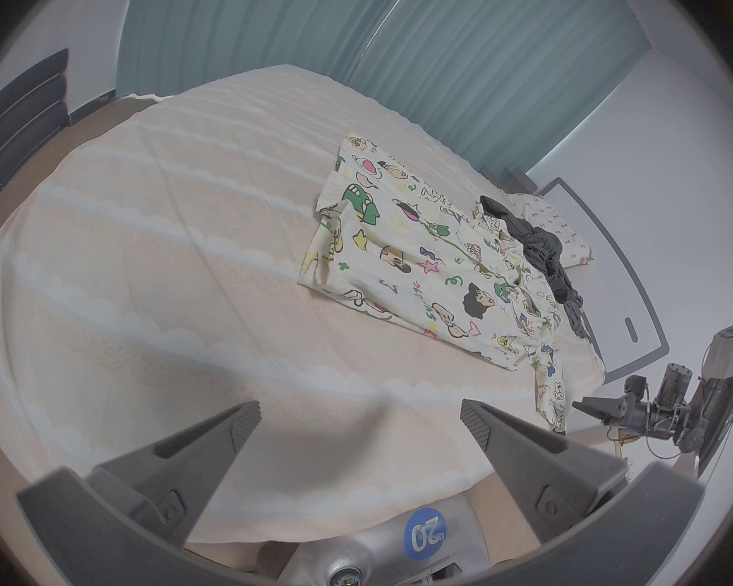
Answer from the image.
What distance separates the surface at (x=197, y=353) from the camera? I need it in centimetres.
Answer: 9.6 centimetres
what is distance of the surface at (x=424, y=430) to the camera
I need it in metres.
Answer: 0.141 metres
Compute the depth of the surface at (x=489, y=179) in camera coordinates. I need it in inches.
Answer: 61.8 inches
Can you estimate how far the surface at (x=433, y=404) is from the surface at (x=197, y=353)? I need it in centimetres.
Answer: 16.9 centimetres
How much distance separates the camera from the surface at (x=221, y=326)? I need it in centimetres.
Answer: 11.0 centimetres
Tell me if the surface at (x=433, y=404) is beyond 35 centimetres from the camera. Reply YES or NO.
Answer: NO
